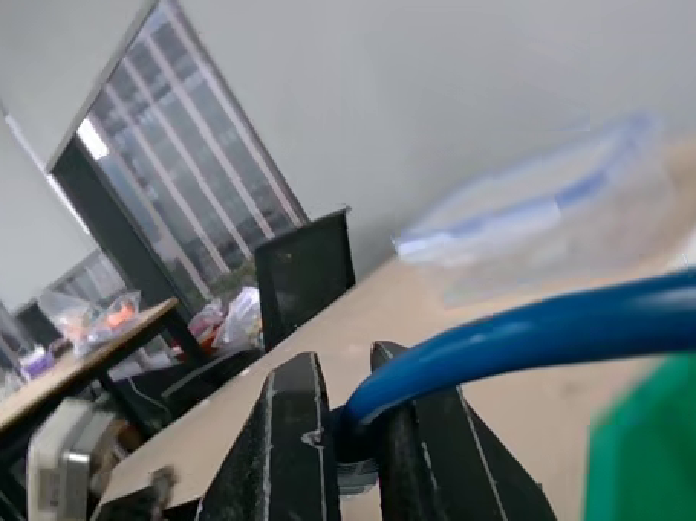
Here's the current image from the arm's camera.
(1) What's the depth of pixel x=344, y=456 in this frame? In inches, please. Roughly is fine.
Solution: 3 inches
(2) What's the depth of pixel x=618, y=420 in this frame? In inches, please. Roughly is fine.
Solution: 7 inches
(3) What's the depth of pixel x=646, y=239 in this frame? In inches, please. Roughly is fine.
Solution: 18 inches
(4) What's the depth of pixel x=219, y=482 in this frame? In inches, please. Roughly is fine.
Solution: 3 inches
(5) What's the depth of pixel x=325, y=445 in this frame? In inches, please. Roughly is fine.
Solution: 3 inches
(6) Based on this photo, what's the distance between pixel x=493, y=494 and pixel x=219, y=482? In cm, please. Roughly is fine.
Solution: 3 centimetres
